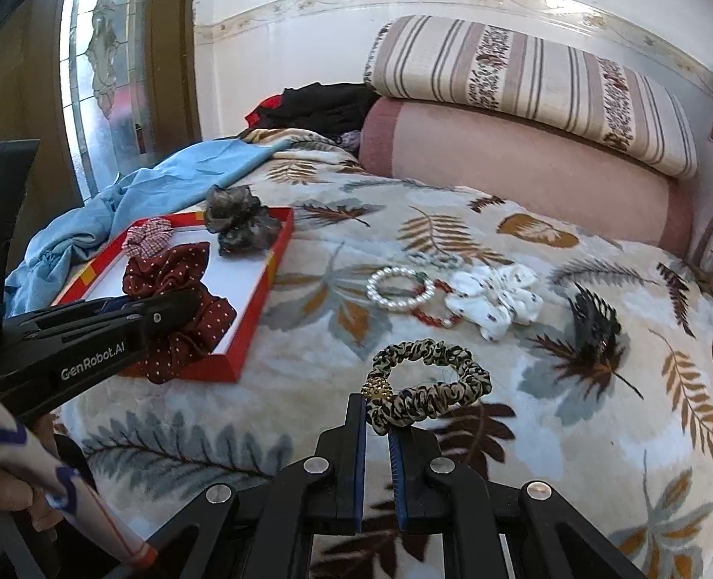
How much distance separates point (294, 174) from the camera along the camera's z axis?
615 mm

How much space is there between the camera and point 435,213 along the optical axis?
467 millimetres

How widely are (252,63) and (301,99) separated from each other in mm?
441

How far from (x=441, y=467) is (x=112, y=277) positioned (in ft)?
1.42

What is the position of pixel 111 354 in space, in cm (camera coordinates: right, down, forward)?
(-9.7, 2.2, 9.4)

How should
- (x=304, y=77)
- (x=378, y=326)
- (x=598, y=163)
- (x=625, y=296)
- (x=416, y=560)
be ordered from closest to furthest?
1. (x=416, y=560)
2. (x=378, y=326)
3. (x=625, y=296)
4. (x=598, y=163)
5. (x=304, y=77)

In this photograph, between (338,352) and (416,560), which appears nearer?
(416,560)

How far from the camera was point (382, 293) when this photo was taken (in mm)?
312

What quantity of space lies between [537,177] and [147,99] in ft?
4.35

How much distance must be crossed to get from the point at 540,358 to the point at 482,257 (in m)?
0.15

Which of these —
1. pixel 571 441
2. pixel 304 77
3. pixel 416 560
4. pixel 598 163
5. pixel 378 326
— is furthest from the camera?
pixel 304 77

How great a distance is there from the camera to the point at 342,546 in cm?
12.7

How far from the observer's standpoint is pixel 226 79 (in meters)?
1.05

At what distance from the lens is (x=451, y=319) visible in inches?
10.93

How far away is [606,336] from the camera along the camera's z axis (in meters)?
0.21

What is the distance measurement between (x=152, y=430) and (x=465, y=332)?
0.27 m

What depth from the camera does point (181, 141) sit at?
3.593ft

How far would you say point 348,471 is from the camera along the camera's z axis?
0.224 ft

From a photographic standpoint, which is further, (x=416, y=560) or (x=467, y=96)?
(x=467, y=96)

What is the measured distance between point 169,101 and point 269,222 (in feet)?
3.74

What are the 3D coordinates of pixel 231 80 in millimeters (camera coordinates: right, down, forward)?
(-535, -897, 1044)

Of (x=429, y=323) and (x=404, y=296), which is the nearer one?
(x=429, y=323)

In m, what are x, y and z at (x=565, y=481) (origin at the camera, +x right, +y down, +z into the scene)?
(0.138, 0.124, 0.144)
